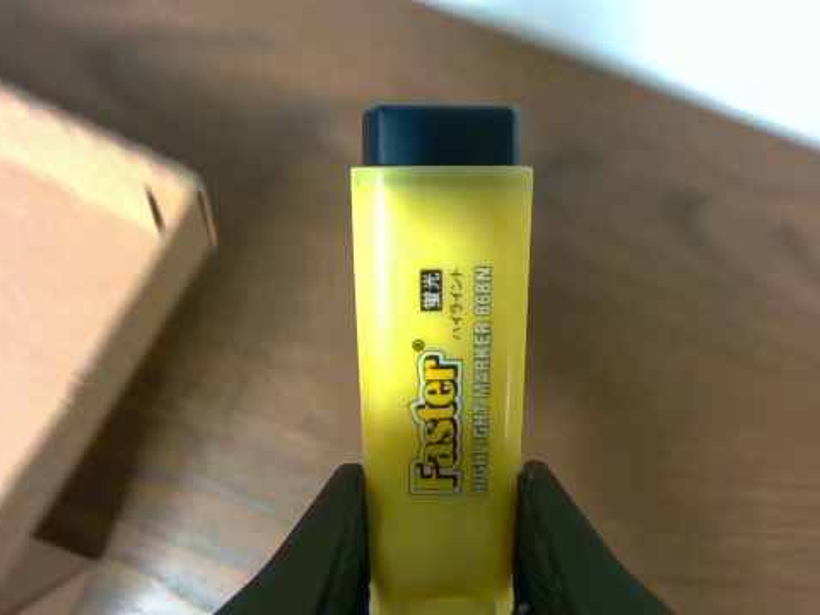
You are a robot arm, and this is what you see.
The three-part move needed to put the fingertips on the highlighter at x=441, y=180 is 0.1cm right, 5.6cm up and 0.2cm forward.
